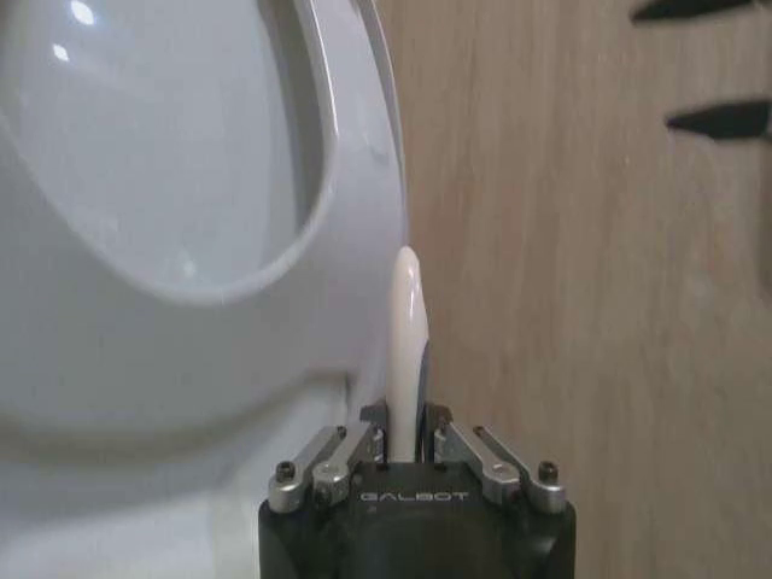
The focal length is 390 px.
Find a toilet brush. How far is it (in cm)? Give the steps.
Position in the image: (407, 350)
Edges: (388, 353), (426, 355)
Apparent span = sqrt((426 - 388)^2 + (355 - 353)^2) = 38 px
Real span ≈ 1.9 cm
Depth = focal length * real span / apparent span = 390 * 1.9 / 38 = 19.5 cm
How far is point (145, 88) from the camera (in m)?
0.282
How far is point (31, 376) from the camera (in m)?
0.173
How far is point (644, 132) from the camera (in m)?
0.517
